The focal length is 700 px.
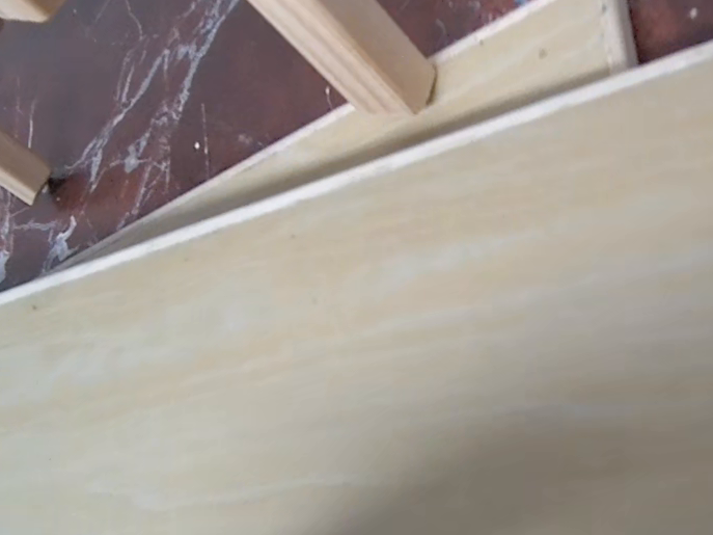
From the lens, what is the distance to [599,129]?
11.4cm

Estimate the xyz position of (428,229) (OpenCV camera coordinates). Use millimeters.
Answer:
(15, -7, 135)

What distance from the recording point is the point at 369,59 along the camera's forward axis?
0.14 m

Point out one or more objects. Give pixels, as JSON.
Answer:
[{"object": "top board", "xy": [317, 429]}]

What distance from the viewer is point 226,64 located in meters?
0.22

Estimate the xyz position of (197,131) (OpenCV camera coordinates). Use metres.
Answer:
(-0.043, -0.037, 0.230)

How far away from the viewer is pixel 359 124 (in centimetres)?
16.5

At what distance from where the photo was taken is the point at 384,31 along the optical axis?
5.65 inches

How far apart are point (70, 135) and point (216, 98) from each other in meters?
0.09

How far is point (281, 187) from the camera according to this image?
7.11 inches

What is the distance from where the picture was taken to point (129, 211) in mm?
252

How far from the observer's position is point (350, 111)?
0.17m
